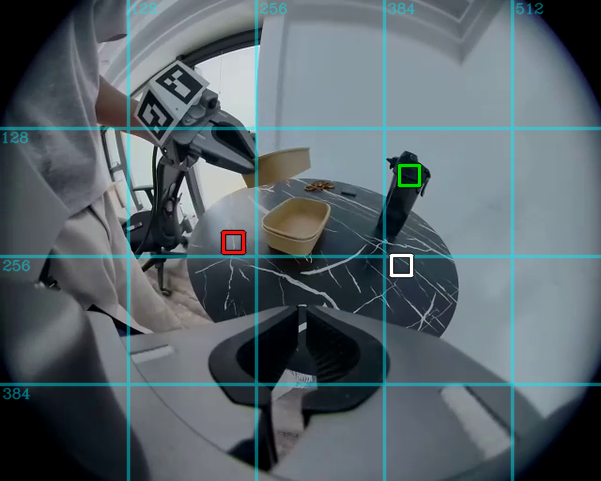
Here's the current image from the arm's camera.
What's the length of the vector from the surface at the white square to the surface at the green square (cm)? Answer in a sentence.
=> The surface at the white square and the surface at the green square sit about 20.8 centimeters from each other.
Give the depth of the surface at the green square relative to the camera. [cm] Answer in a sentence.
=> The camera's distance to the surface at the green square comes out to 26.3 centimeters.
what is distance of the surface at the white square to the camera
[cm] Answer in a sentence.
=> In this image, the depth of the surface at the white square is roughly 27.0 centimeters.
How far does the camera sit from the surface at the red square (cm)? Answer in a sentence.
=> The estimated depth of the surface at the red square from the camera is 29.5 centimeters.
